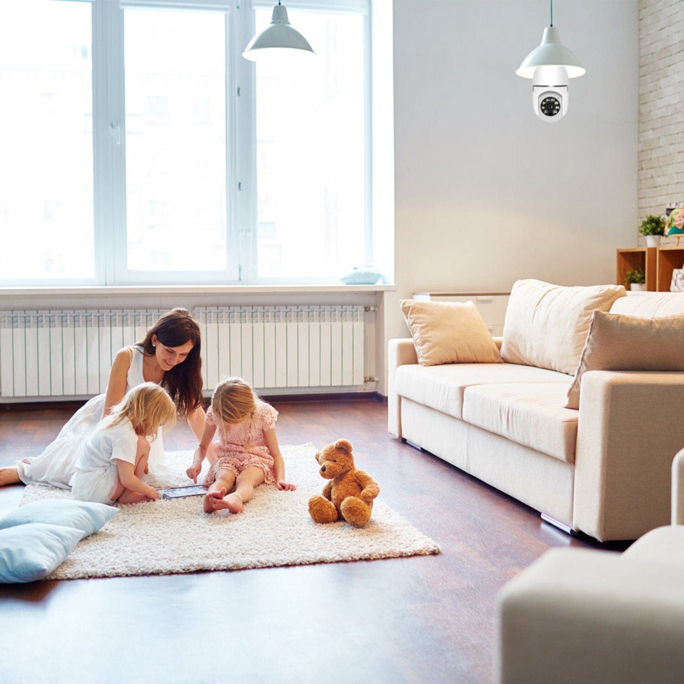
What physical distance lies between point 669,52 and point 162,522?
15.4 feet

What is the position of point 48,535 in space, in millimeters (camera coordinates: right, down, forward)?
(-854, 563, 2451)

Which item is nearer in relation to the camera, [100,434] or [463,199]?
[100,434]

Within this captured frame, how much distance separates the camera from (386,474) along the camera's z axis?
3.71m

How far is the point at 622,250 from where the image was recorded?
5508mm

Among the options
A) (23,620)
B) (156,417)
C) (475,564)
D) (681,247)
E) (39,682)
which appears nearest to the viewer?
(39,682)

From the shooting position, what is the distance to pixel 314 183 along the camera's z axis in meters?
6.05

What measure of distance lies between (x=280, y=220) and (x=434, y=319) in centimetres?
202

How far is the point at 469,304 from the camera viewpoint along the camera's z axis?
4.55 metres

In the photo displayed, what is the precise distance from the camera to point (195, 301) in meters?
5.69

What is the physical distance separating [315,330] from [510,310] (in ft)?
5.75

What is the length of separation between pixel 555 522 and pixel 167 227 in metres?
3.76

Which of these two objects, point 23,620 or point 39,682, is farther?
point 23,620

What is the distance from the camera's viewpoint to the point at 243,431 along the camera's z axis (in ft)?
10.9

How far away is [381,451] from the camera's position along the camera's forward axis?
4.23 metres

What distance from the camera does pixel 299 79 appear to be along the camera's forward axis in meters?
6.00

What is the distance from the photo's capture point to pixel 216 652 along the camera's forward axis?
6.14 ft

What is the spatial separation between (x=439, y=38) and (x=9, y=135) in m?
2.94

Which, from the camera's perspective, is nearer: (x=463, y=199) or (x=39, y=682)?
(x=39, y=682)

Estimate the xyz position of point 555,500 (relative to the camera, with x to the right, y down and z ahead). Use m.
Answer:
(0.72, 0.54, 2.87)

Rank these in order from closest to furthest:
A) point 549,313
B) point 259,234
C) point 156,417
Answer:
point 156,417 < point 549,313 < point 259,234

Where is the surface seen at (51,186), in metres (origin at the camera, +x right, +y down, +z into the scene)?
(-1.94, -1.04, 5.63)

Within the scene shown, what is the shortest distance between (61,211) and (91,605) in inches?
158
